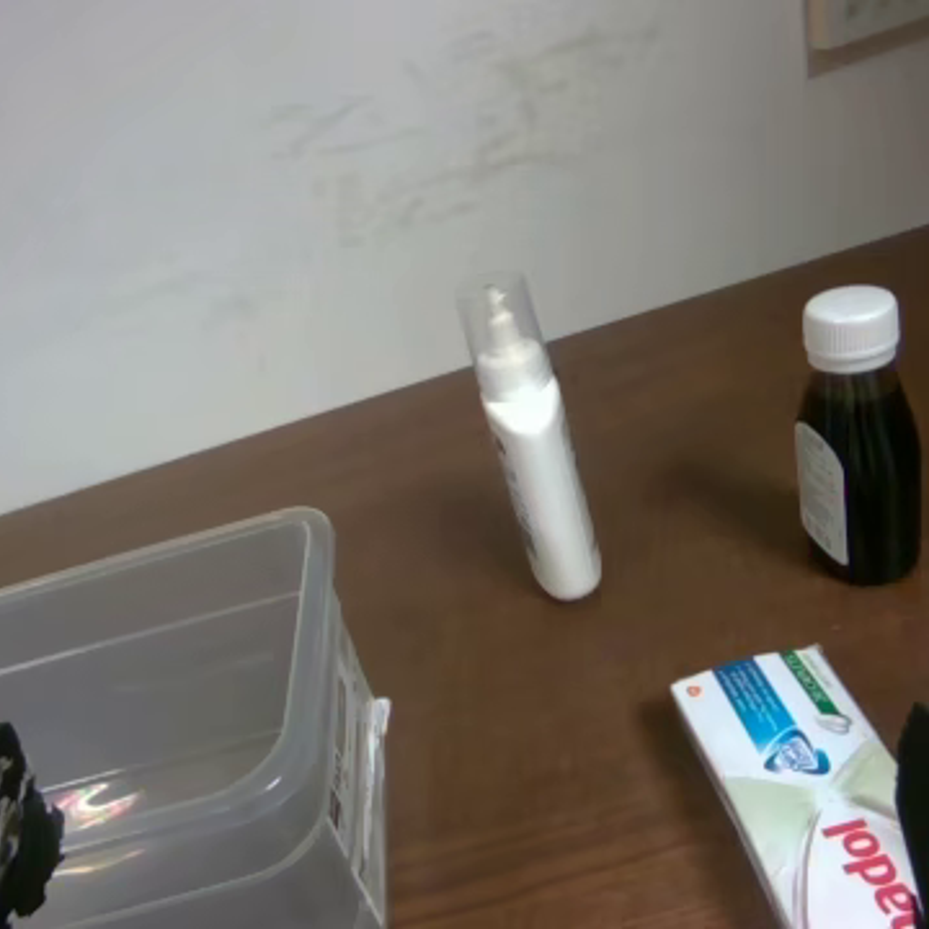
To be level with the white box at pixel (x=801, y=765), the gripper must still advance 11.0 centimeters.
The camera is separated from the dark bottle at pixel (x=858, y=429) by 29.9 centimeters.
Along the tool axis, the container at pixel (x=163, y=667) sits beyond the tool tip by 20.0 centimeters.
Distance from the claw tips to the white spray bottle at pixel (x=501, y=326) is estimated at 25.2 centimeters.
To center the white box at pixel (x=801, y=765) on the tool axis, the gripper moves 10.6 centimeters right and 10.7 centimeters down.
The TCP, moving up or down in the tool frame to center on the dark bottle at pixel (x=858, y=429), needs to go 4.3 centimeters down.
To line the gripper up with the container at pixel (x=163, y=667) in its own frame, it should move 10.8 centimeters left and 14.4 centimeters down.
